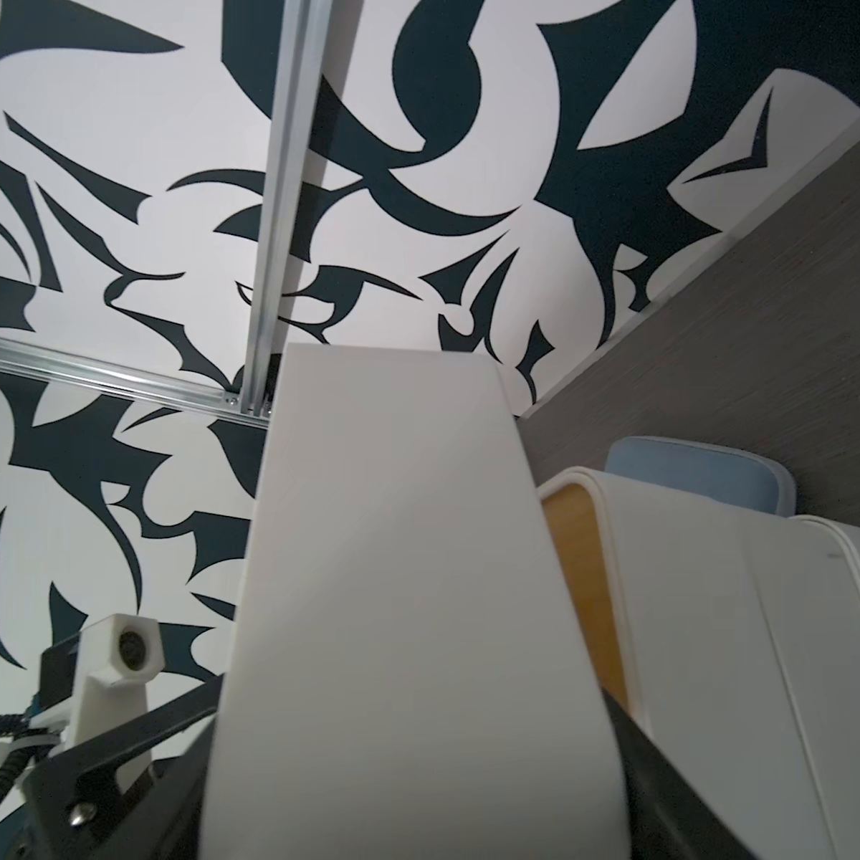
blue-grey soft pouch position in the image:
column 695, row 470
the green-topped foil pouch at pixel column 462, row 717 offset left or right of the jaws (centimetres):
Not in this picture
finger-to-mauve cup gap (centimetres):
Not in frame
